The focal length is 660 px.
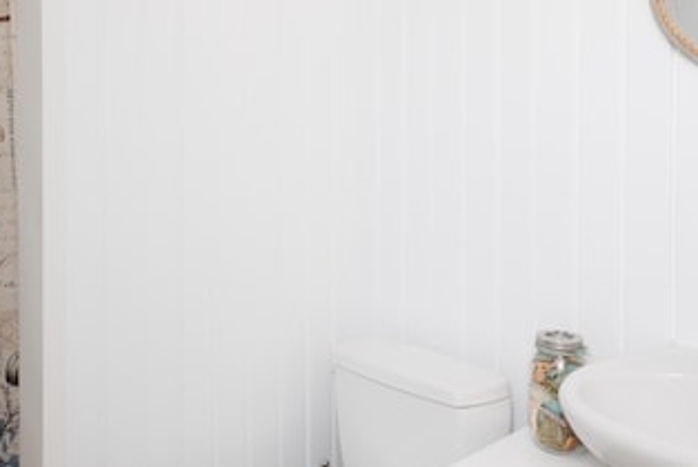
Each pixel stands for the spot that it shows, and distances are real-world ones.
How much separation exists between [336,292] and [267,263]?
27 cm

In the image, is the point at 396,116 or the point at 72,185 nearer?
the point at 72,185

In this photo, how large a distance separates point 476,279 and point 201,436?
0.80 m

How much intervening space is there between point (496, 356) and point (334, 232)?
55cm

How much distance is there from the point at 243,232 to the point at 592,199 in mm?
840

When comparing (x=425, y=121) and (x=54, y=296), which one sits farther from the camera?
(x=425, y=121)

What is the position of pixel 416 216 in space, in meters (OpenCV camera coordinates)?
(0.18, -0.05, 1.86)

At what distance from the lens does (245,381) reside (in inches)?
70.2

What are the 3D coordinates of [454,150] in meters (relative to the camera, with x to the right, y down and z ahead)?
(0.27, -0.22, 1.76)

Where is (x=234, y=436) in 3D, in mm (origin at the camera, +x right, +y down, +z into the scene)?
(-304, 518, 1776)

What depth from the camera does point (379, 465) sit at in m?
1.71

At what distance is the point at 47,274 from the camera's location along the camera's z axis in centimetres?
136

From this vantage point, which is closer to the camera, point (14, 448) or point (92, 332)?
point (92, 332)

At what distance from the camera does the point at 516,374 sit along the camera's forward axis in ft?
5.59

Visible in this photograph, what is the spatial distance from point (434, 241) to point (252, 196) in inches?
19.9

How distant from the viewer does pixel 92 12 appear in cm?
136

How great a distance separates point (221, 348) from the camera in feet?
5.63

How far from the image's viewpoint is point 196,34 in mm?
1556

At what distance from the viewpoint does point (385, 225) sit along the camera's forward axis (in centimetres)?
195

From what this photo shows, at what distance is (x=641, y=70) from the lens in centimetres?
142

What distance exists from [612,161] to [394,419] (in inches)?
30.7
